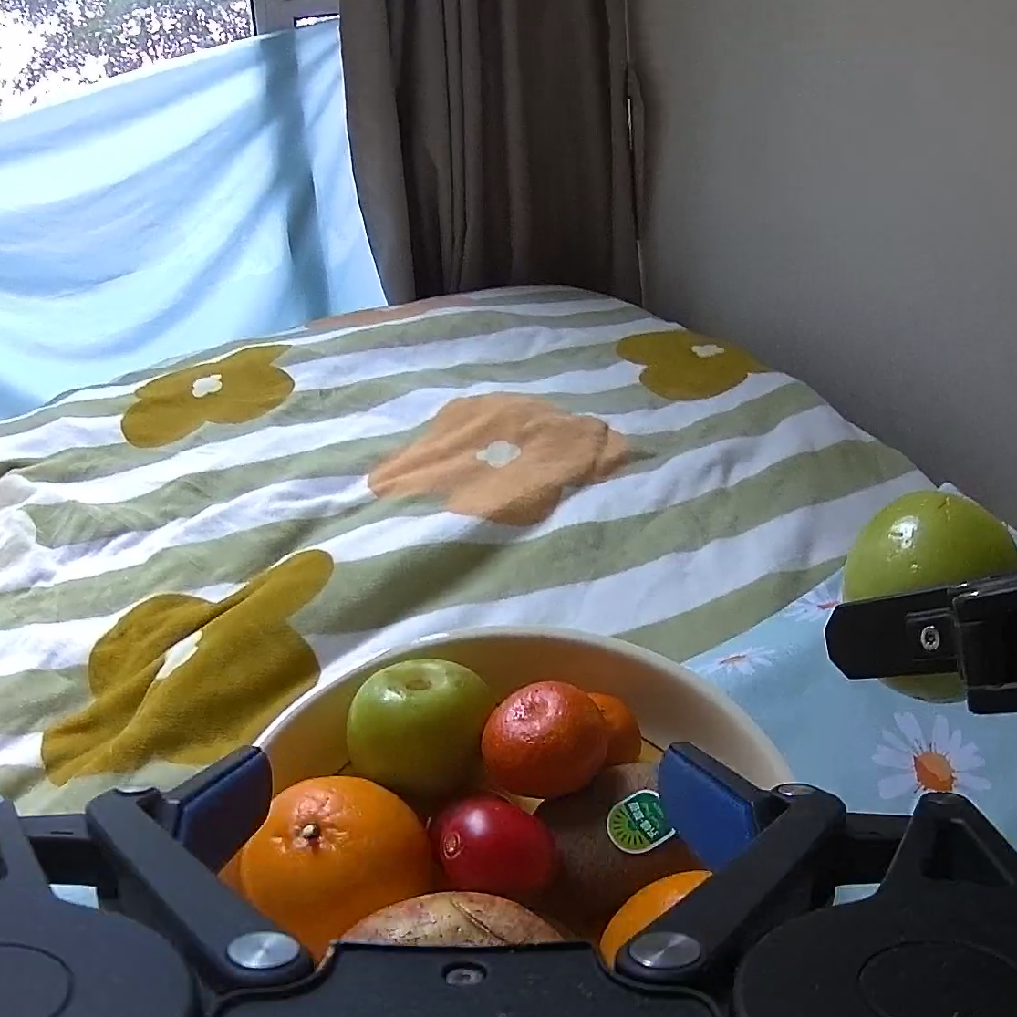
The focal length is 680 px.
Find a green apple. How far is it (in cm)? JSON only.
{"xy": [421, 726], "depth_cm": 21.6}
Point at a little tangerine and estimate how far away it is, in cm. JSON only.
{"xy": [544, 740], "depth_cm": 20.3}
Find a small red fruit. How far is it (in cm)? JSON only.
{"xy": [494, 849], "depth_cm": 18.2}
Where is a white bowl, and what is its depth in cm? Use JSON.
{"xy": [676, 704], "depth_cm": 24.3}
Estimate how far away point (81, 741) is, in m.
0.50
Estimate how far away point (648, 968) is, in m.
0.06
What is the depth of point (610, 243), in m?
1.26
